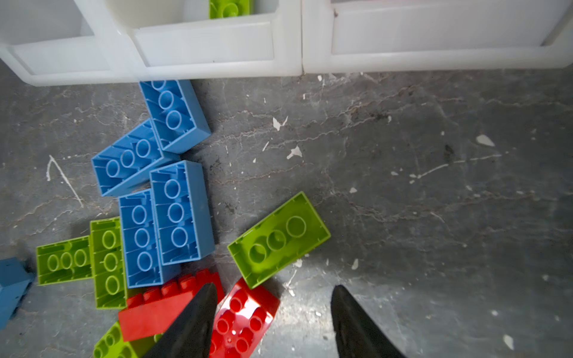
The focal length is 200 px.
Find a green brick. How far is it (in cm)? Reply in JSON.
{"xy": [291, 231], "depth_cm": 13.2}
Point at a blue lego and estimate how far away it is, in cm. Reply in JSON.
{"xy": [183, 229], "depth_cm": 13.9}
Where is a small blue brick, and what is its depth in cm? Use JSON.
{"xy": [124, 163], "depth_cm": 15.5}
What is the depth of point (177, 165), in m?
0.14
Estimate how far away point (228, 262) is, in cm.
15.3
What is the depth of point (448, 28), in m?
0.09
